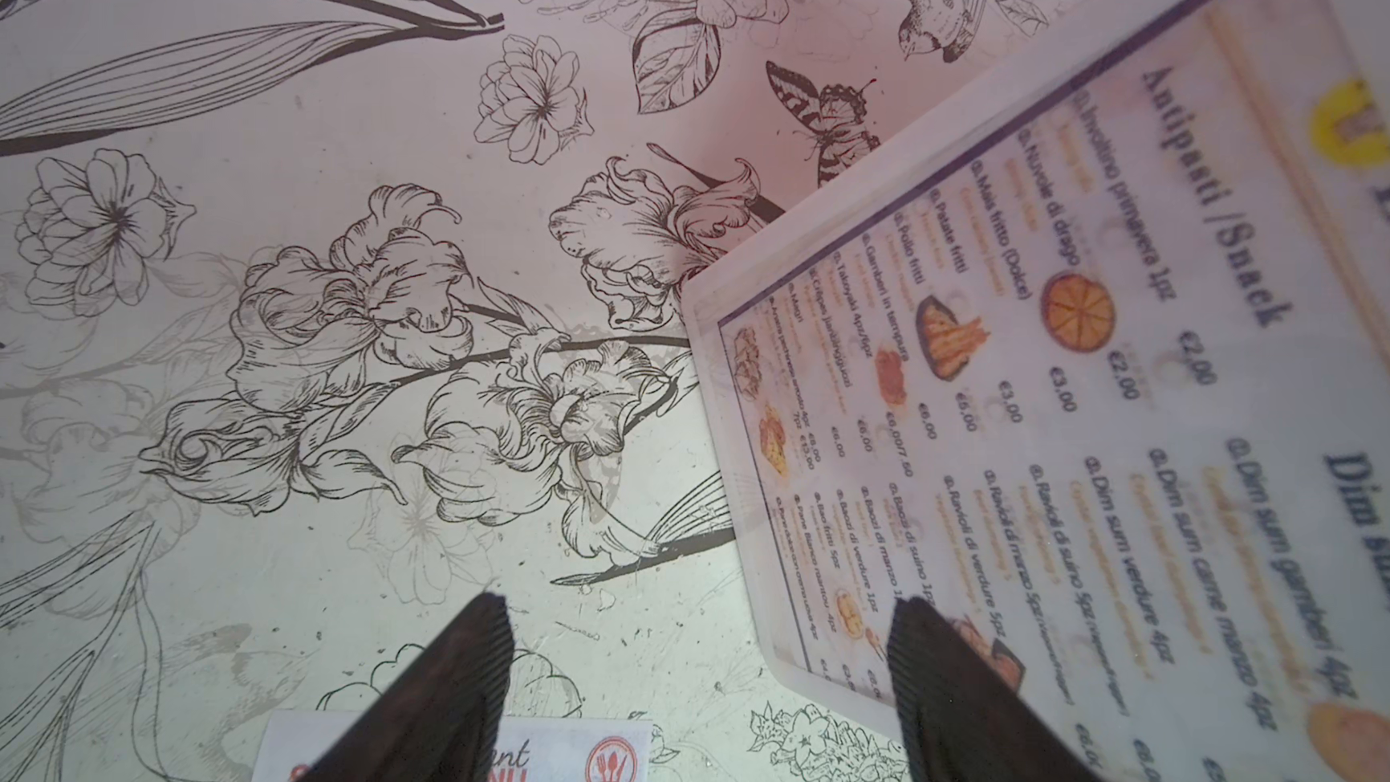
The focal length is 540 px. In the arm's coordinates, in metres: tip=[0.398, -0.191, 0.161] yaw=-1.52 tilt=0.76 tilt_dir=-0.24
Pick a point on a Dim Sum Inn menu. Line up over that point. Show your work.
Dim Sum Inn menu: pixel (1107, 399)
Where the gripper would land: (615, 535)
Gap right in the picture ≈ 0.085 m
Gap up in the picture ≈ 0.038 m
Picture right, in the arm's axes = (cos(yaw), sin(yaw)) = (cos(-1.52), sin(-1.52)) = (0.051, -0.999)
Picture up, in the arm's axes = (-sin(yaw), cos(yaw)) = (0.999, 0.051)
Move = gap right × picture right + gap up × picture up = 0.085 × (0.051, -0.999) + 0.038 × (0.999, 0.051) = (0.042, -0.083) m
Target = tip + move = (0.398, -0.191) + (0.042, -0.083) = (0.440, -0.274) m
Distance to move = √(0.042² + (-0.083)²) = 0.093 m
Lined up before the move (within 0.02 m)? 0.093 ≥ 0.02, so no
